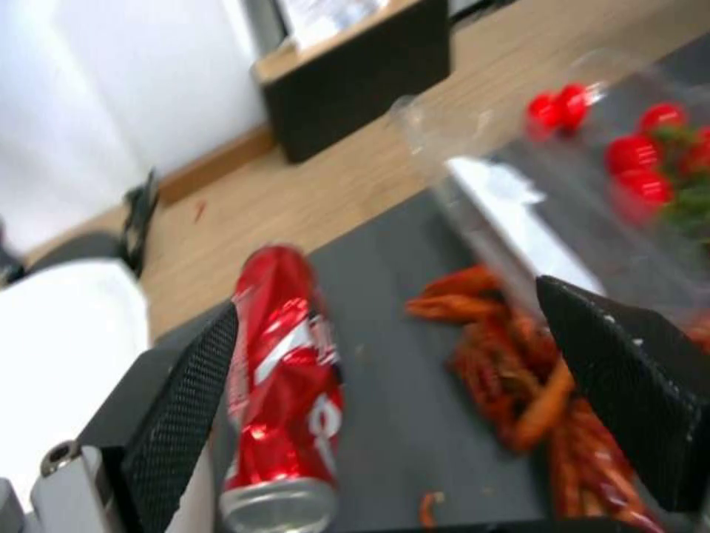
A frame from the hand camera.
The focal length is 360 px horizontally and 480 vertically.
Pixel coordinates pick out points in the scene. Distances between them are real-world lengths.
d(the spot at (651, 235), the spot at (288, 66)): 33.9 cm.
range to the red soda can at (285, 386): 19.5 cm.
est. distance the red soda can at (285, 386) to the spot at (175, 229): 30.4 cm.
nearer to lens (the spot at (175, 229) / the spot at (551, 309)): The spot at (551, 309).
camera depth of the spot at (154, 448): 7.4 cm.
